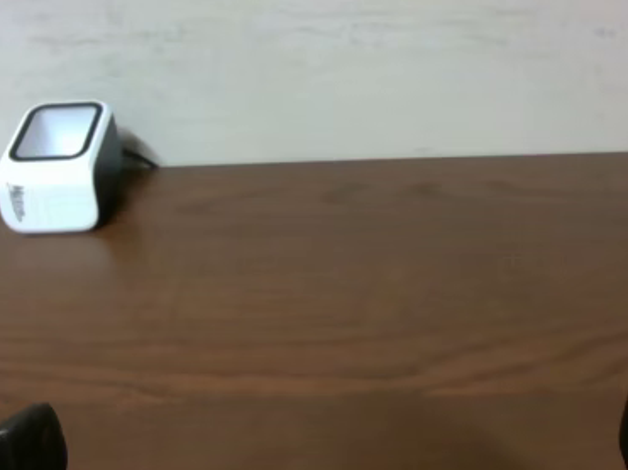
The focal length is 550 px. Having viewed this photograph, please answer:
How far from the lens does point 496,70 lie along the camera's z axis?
0.56 m

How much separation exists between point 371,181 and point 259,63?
16.6 centimetres

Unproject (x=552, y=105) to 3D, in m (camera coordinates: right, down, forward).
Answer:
(0.254, -0.137, 0.576)

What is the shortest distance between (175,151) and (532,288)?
40.5 cm

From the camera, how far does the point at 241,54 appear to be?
0.56 metres

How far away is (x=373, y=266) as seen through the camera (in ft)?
1.41

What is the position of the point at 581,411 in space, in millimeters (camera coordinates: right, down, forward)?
(147, 97, 295)

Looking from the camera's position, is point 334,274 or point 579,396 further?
point 334,274

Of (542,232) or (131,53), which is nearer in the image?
(542,232)

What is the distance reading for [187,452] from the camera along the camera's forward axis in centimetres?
28.8

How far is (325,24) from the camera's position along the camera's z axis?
543mm

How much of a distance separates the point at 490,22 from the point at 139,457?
489 mm

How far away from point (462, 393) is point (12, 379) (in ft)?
0.90

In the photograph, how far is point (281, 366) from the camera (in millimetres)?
340

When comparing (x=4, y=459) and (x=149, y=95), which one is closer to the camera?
(x=4, y=459)

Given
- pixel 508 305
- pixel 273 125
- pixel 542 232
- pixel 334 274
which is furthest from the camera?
pixel 273 125

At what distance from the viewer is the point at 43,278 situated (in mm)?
439

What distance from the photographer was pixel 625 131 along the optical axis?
0.59 metres

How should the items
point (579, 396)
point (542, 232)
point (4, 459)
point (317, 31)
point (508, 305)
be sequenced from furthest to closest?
point (317, 31) > point (542, 232) > point (508, 305) > point (579, 396) > point (4, 459)

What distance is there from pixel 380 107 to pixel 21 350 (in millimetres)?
403

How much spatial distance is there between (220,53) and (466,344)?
0.38 meters

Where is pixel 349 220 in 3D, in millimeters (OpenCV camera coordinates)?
(32, -13, 495)

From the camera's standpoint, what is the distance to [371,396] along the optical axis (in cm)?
31.3
